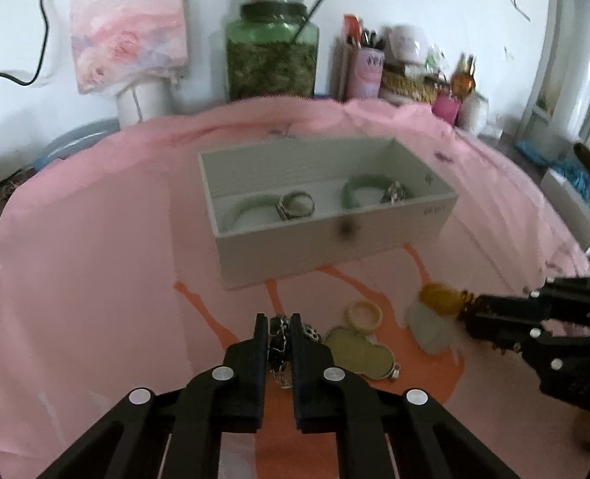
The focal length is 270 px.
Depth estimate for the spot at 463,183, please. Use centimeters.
28.5 cm.
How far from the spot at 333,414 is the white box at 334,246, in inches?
4.5 in.
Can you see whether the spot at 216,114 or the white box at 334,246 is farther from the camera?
The spot at 216,114.
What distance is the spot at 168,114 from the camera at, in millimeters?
283 mm.
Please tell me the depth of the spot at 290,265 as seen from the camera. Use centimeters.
16.4 cm.
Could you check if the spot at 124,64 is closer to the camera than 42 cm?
Yes.
